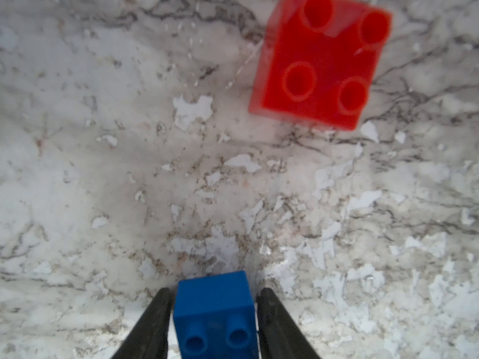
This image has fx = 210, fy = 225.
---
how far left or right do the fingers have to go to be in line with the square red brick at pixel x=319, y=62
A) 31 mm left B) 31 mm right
B) 31 mm right
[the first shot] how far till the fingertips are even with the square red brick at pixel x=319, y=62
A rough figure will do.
5 mm.
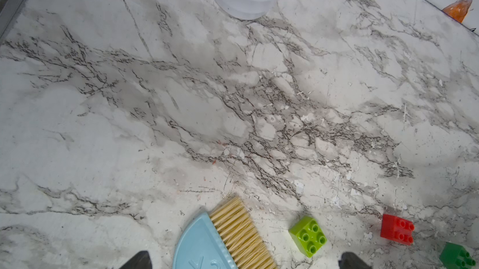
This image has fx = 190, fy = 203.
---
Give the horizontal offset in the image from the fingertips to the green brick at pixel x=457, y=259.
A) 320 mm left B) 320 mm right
B) 320 mm right
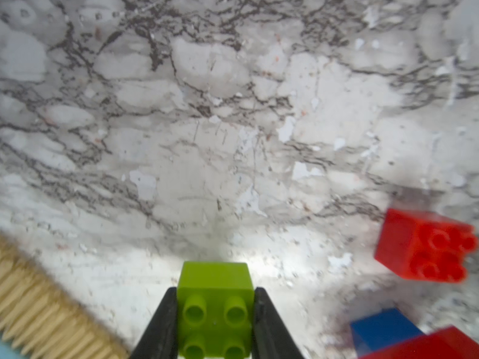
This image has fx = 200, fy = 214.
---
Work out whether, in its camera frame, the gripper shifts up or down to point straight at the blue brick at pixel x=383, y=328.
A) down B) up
A) down
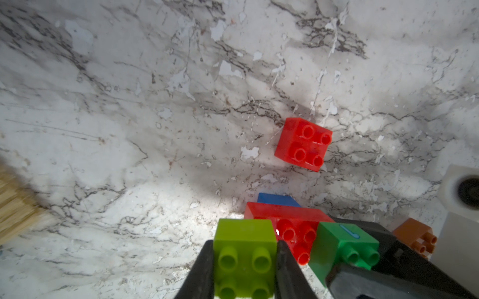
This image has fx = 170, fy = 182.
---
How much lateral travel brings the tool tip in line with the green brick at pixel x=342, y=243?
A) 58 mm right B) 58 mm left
A) 58 mm right
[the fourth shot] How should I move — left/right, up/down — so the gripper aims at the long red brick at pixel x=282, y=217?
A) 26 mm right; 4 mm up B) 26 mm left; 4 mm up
A) 26 mm right; 4 mm up
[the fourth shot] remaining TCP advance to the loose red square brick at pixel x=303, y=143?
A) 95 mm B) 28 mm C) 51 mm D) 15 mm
C) 51 mm
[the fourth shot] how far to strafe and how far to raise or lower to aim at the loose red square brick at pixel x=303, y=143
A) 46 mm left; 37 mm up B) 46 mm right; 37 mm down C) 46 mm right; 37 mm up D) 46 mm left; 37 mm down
C) 46 mm right; 37 mm up
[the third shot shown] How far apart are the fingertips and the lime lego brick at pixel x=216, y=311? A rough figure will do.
18 mm.
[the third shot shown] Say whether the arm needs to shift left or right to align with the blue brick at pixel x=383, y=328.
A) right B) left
A) right
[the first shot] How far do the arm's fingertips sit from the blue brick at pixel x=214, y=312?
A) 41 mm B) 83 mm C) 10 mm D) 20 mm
D) 20 mm
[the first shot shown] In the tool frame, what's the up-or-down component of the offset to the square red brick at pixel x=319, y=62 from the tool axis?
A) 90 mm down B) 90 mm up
B) 90 mm up
